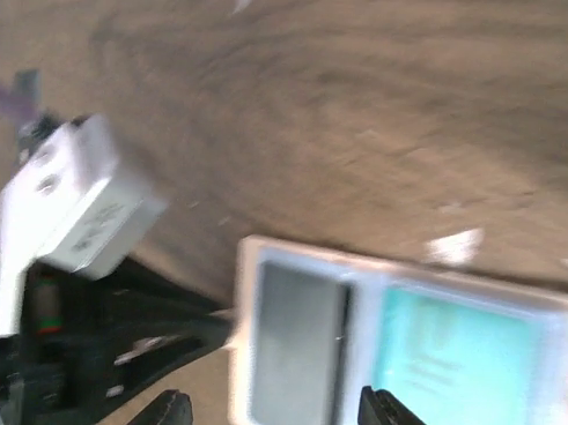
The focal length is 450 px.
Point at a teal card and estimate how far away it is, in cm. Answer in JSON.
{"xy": [458, 363], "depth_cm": 15.8}
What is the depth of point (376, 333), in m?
0.18
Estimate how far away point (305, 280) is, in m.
0.21
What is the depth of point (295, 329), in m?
0.21
